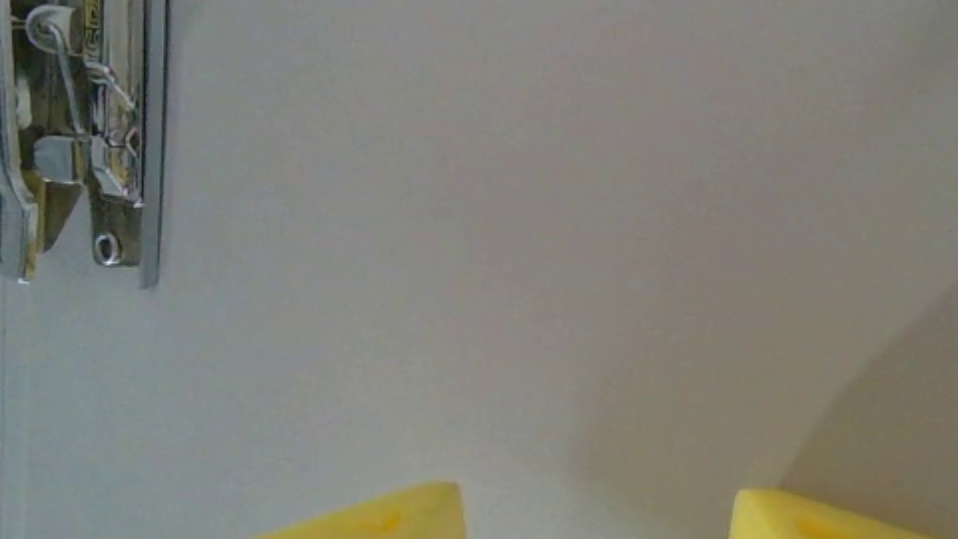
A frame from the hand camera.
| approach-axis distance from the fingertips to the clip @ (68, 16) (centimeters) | 6.1 |
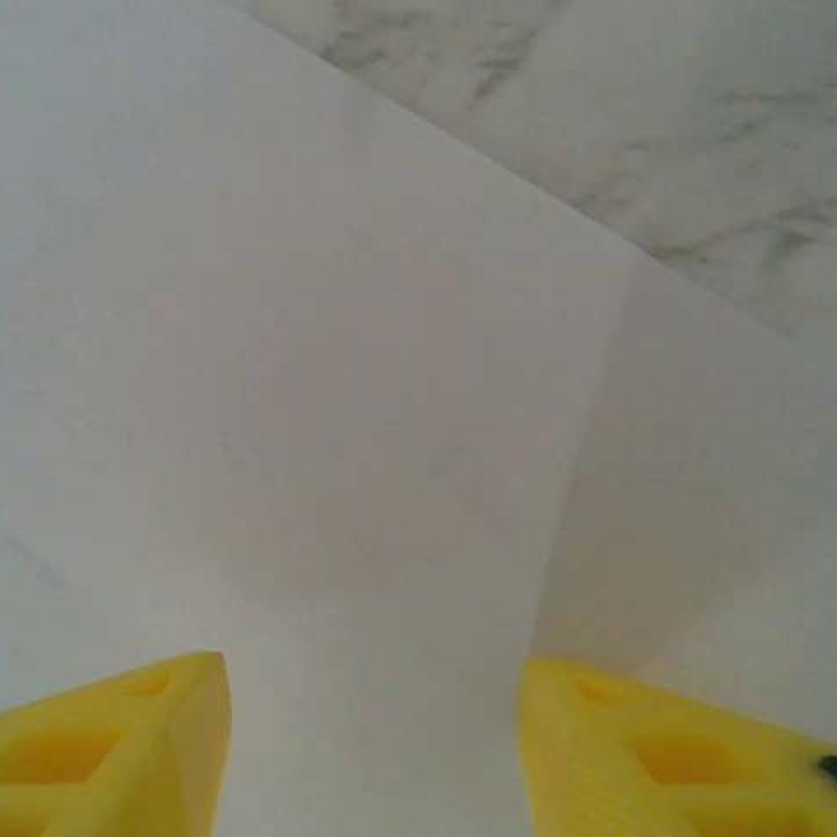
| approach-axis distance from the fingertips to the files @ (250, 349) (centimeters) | 2.8 |
